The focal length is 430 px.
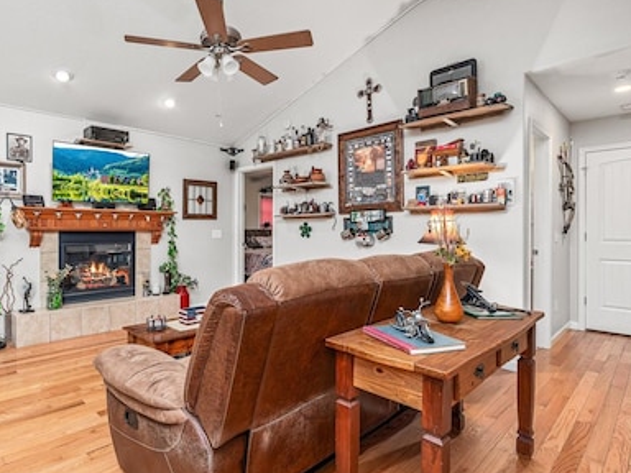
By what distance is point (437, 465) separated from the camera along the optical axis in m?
1.48

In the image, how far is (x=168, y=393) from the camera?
1594 millimetres

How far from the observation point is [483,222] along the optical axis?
13.2 ft

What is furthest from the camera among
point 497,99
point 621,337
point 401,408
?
point 621,337

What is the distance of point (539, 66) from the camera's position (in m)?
3.70

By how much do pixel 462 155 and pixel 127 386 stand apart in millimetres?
3324

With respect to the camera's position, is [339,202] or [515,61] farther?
[339,202]

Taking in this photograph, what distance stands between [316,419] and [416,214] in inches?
114

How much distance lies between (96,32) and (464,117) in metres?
3.32

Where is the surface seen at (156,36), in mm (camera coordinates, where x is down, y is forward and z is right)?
(-1835, 3698, -1469)

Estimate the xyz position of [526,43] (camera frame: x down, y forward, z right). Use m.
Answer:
(-1.60, 3.75, 1.71)

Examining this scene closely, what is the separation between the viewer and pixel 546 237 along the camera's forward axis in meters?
4.40

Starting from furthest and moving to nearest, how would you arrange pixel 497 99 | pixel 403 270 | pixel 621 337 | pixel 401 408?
pixel 621 337 > pixel 497 99 > pixel 401 408 > pixel 403 270

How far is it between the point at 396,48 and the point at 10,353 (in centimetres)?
486

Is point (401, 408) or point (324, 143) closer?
point (401, 408)

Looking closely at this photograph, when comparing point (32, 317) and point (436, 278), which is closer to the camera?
point (436, 278)

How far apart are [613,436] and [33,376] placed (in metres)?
3.92

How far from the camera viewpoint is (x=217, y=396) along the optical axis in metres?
1.45

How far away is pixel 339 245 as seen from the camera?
5.05 meters

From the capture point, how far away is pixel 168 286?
5.53 metres

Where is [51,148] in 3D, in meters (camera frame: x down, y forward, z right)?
(-0.99, 4.39, -2.97)

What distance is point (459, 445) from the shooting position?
246 cm

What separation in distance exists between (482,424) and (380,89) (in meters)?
3.32
